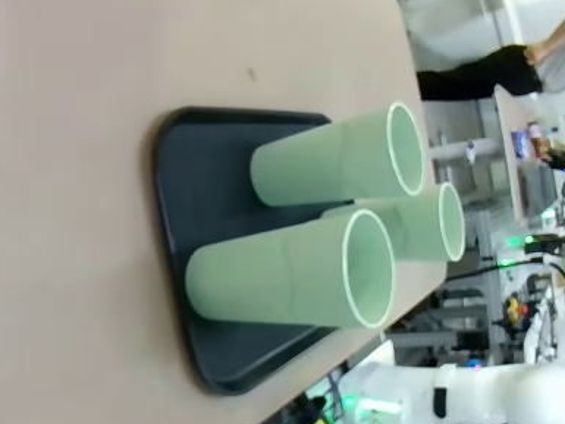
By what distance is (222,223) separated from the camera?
1.641 ft

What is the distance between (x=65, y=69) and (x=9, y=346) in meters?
0.207

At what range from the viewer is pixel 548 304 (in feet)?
8.301

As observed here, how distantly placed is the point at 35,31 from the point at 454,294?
2512 mm

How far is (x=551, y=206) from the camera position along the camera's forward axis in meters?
2.249

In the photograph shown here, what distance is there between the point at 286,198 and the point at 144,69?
192 millimetres

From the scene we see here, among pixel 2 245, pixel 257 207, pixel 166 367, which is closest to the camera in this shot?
pixel 2 245

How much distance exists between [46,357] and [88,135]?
168 mm

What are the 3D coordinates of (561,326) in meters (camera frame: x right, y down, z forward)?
(1.312, 0.513, 2.233)

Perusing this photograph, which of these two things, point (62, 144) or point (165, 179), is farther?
point (165, 179)

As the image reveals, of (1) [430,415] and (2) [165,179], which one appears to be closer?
(2) [165,179]

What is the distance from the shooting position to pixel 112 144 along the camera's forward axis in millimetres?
407

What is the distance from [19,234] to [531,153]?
7.862 feet

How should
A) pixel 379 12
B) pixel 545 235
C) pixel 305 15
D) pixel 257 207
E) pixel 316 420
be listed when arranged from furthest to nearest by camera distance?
pixel 379 12, pixel 545 235, pixel 316 420, pixel 305 15, pixel 257 207

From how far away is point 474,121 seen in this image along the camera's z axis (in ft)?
13.372

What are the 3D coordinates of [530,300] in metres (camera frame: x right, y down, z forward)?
(1.226, 0.415, 2.419)

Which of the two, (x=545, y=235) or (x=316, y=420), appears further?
(x=545, y=235)

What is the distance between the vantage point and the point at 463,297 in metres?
2.528

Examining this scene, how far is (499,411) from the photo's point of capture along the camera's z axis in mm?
835

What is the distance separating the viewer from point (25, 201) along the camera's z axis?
13.28 inches

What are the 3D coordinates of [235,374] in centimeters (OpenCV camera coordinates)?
(-4.5, 15.3, 48.5)

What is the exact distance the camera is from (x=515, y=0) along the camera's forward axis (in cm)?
337.9

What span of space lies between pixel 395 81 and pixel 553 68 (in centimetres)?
174.9
